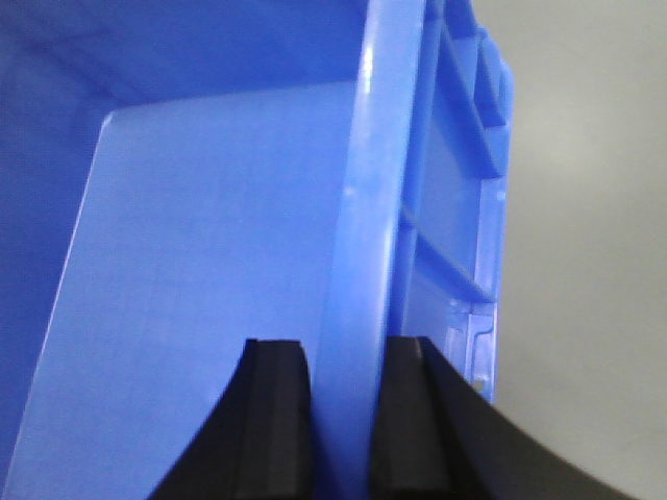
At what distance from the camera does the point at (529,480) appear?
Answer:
0.063 m
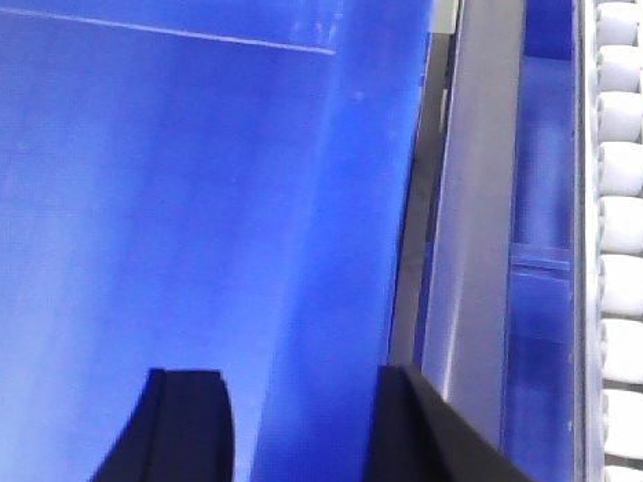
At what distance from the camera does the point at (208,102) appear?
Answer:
0.288 m
